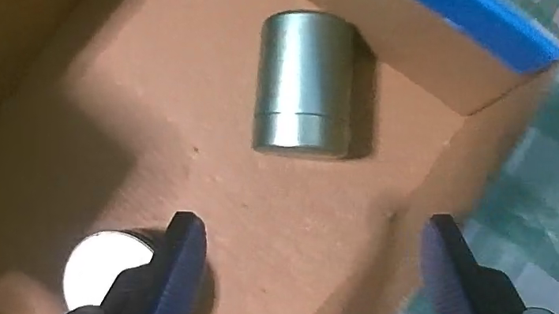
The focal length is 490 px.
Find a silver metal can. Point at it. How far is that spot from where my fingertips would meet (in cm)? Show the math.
Where the fingertips would meet: pixel (317, 237), depth ≈ 12.9 cm
Silver metal can: pixel (309, 50), depth ≈ 21.3 cm
Forward = object depth − fingertip depth = 21.3 − 12.9 = 8.4 cm
Right of the fingertips ≈ -0.3 cm
Down from the fingertips ≈ -6.0 cm
Distance = √(forward² + right² + down²) = √(8.4² + (-0.3)² + (-6.0)²) = 10.3 cm
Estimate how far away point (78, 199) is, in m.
0.243
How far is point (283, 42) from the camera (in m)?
0.215
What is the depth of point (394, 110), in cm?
24.8
